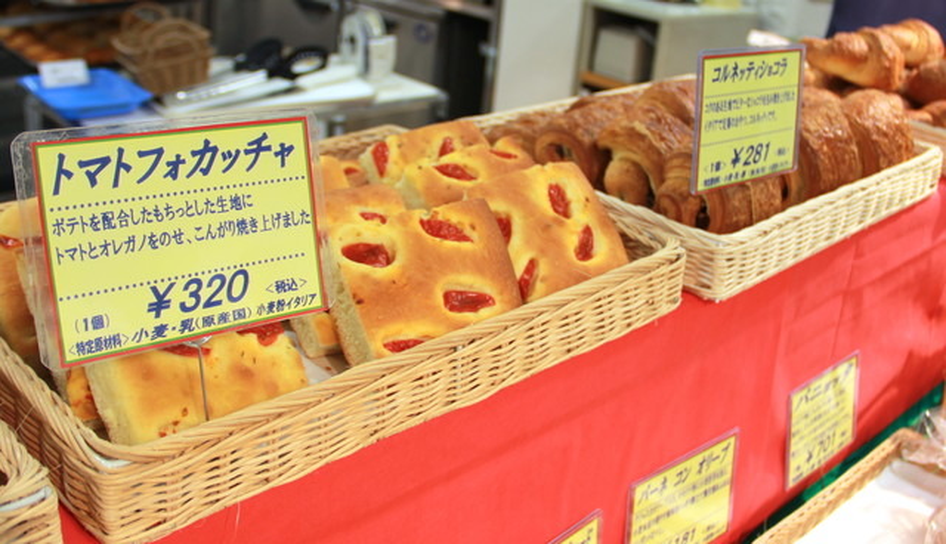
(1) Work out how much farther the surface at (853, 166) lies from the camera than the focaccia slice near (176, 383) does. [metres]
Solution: About 0.342 m.
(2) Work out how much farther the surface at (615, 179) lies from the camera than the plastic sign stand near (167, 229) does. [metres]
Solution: About 0.342 m.
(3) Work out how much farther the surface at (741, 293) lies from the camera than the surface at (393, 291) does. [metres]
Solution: About 0.131 m.
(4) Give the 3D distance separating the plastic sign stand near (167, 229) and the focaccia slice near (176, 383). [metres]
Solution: About 0.091 m.
